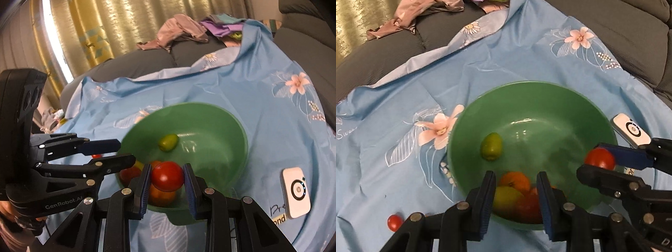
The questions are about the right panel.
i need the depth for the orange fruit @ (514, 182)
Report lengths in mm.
Looks like 186 mm.
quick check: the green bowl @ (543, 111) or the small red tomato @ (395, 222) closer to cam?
I'd say the small red tomato.
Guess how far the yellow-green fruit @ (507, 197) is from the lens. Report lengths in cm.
15.0 cm from the camera.
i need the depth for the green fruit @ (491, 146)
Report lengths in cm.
22.8 cm from the camera.
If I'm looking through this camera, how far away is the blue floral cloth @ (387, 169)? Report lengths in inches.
8.1 in, roughly.
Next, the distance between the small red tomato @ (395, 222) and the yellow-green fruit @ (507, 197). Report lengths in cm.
That's roughly 18.3 cm.
